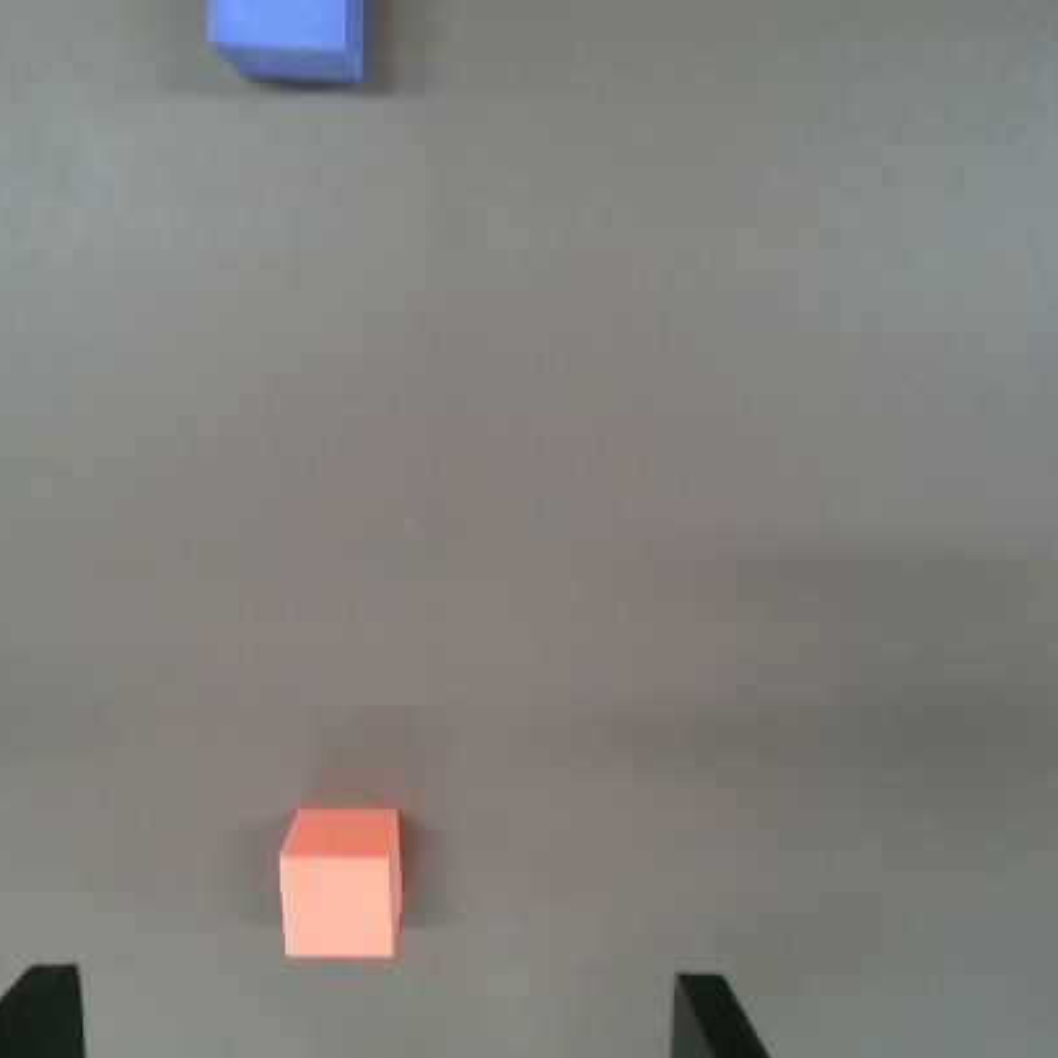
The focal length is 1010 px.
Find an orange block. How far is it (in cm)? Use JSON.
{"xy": [338, 885], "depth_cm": 55.0}
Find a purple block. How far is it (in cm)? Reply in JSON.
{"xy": [286, 40], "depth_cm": 42.1}
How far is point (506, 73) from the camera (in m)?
0.479
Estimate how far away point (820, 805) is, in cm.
58.6
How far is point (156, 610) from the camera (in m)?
0.563
